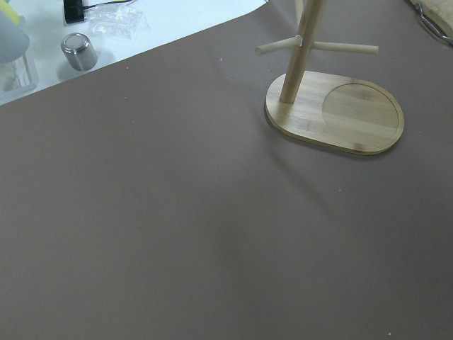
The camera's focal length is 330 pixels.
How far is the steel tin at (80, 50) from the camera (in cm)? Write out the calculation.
True size ≈ 5.6 cm
Endpoints: (66, 58), (92, 45)
Size in the image = √((92 − 66)² + (58 − 45)²) = 29 px
Distance from the camera = focal length × true size ÷ size in the image = 330 × 5.6 ÷ 29 = 63.7 cm
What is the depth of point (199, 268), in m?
0.424
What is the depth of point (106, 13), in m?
0.749
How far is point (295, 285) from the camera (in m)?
0.417
